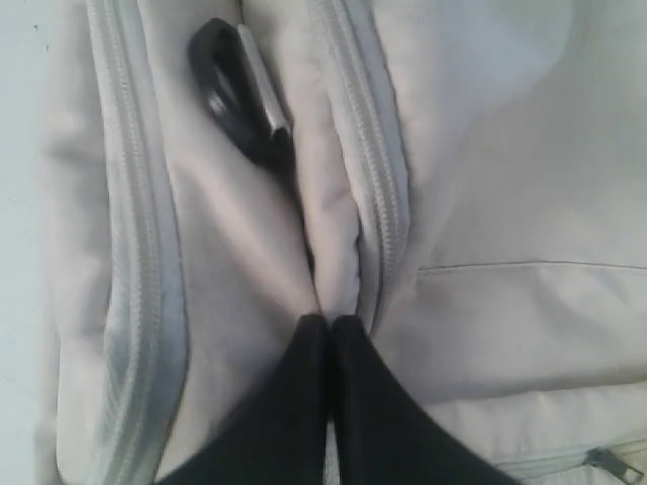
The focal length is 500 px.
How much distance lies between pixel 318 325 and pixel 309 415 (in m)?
0.032

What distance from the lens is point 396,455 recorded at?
65mm

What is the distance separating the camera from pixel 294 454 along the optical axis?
2.59 inches

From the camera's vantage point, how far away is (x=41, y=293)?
11.05 inches

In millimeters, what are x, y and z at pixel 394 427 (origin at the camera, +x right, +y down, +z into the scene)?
(10, 30, 72)

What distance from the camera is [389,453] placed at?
0.066 meters

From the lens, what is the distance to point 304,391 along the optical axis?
83mm

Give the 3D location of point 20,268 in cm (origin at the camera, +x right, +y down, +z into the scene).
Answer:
(-16.8, 2.7, 28.0)

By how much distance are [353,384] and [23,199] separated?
26.9 centimetres

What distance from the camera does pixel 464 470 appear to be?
0.061 metres

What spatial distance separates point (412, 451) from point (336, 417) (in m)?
0.035

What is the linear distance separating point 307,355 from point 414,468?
0.036m

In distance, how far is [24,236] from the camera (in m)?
0.283

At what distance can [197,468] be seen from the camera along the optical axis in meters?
0.062

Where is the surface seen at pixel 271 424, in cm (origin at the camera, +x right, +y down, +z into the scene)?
(-0.7, 3.0, 7.4)

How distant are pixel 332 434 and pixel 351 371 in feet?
0.073

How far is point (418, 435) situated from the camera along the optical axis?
0.230 feet
